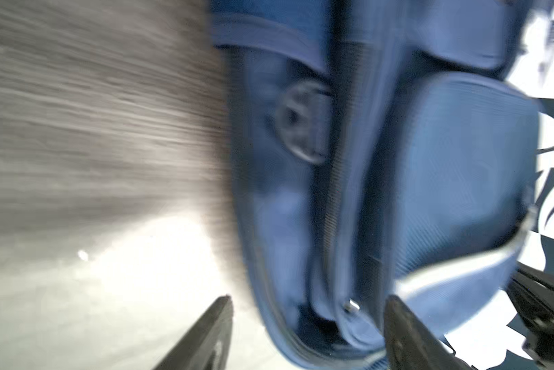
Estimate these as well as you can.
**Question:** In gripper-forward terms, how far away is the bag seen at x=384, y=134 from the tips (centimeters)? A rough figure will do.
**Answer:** 4

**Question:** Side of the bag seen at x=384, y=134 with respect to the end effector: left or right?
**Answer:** right

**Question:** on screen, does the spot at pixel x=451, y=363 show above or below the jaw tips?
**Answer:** below

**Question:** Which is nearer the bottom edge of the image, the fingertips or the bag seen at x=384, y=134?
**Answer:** the fingertips

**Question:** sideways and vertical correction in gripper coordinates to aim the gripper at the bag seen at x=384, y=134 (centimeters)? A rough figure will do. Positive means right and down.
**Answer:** (4, -6)

